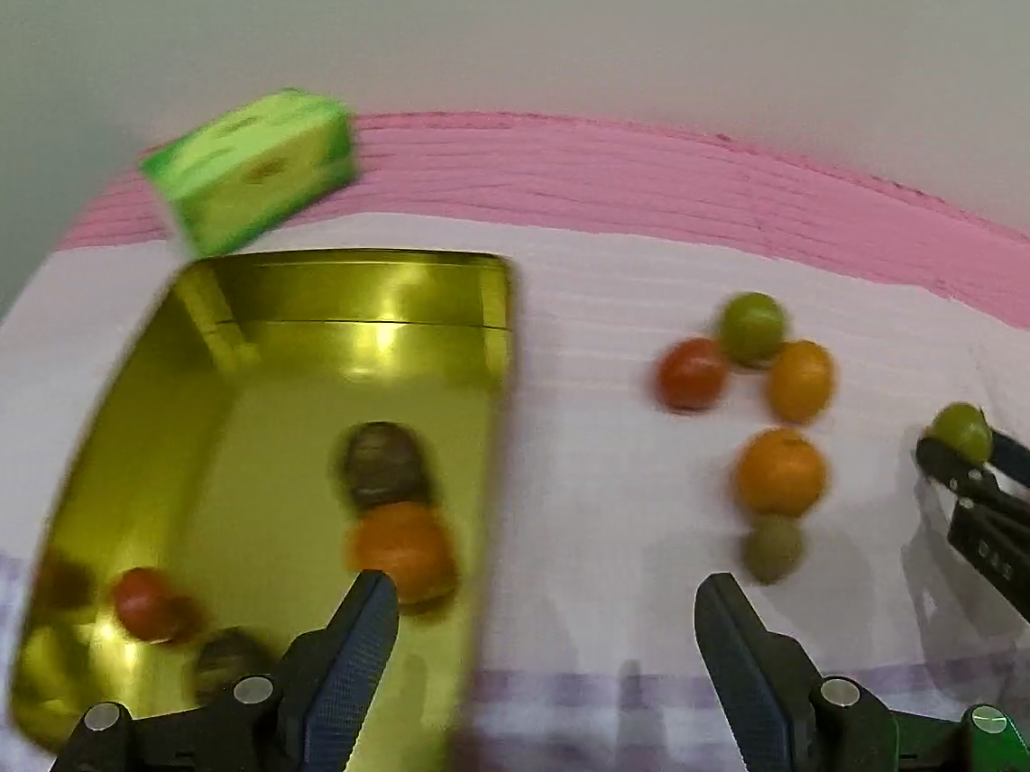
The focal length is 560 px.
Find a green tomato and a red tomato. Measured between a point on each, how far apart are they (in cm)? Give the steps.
Green tomato: pixel (754, 325), depth ≈ 24.6 cm
Red tomato: pixel (694, 370), depth ≈ 23.3 cm
Offset across the image ≈ 4.2 cm
Depth offset = 24.6 - 23.3 = 1.3 cm
Total distance = √(offset across the image² + depth offset²) = √(4.2² + 1.3²) = 4.4 cm
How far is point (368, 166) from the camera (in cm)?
35.8
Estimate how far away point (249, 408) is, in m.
0.24
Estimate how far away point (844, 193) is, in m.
0.37
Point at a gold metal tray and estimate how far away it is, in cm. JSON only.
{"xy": [203, 471], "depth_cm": 22.1}
